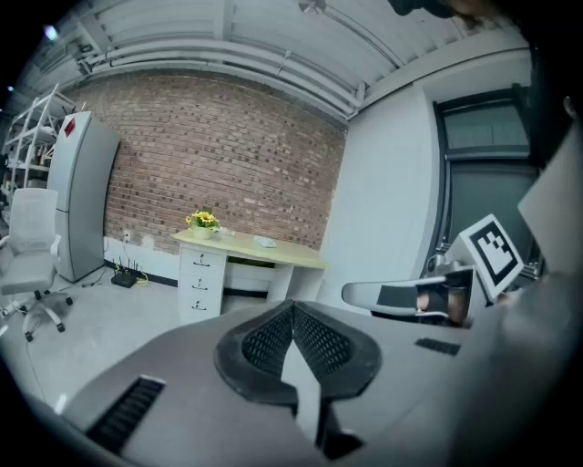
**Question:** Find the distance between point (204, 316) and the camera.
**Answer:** Point (204, 316) sits 90.5 cm from the camera.

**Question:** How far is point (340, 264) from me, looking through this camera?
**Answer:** From the lens, point (340, 264) is about 146.5 cm away.

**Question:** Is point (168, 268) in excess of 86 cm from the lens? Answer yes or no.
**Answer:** yes

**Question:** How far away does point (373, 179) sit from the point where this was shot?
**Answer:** Judging by eye, point (373, 179) is 125.8 cm from the camera.

